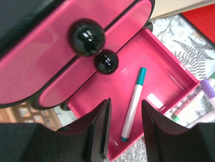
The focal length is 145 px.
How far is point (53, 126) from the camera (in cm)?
23.9
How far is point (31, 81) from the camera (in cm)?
12.2
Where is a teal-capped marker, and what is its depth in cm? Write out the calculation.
Position in the image: (134, 101)
Opposite edges: (123, 141), (143, 67)
Apparent size = √((143 - 123)² + (141 - 67)²) = 77 px
True size ≈ 12.2 cm
Distance from the camera = focal length × true size / apparent size = 145 × 12.2 / 77 = 23.0 cm
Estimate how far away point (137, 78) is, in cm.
24.1
